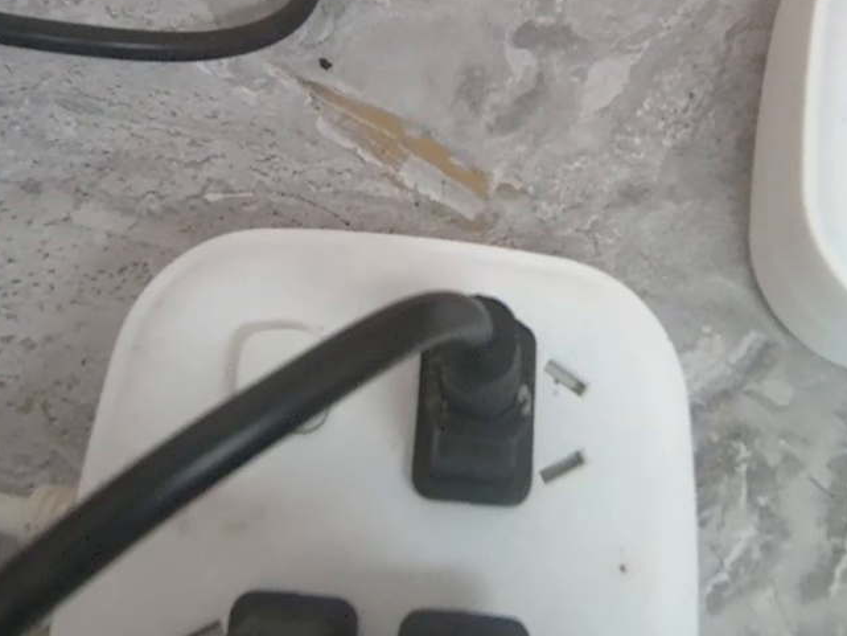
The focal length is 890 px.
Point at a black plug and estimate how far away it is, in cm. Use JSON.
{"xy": [453, 452], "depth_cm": 12.9}
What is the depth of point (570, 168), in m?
0.188
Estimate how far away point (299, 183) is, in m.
0.183
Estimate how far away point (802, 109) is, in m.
0.166
